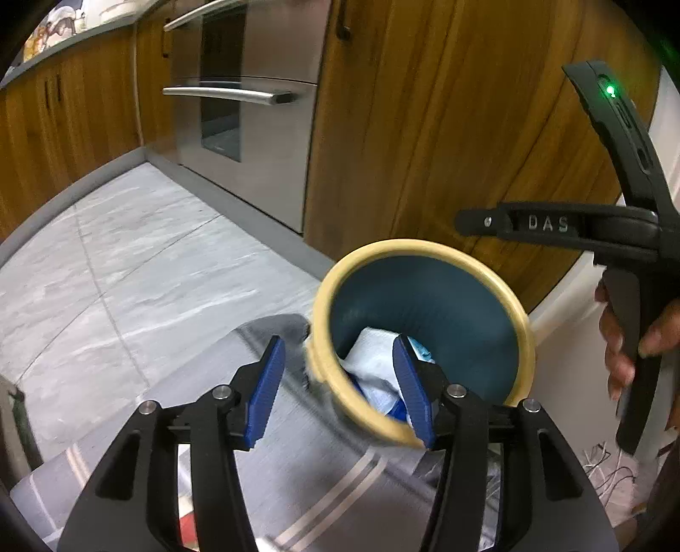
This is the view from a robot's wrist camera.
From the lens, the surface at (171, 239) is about 64.0 cm away.
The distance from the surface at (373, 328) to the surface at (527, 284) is 25.5 cm.
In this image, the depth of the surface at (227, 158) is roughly 55.0 cm.
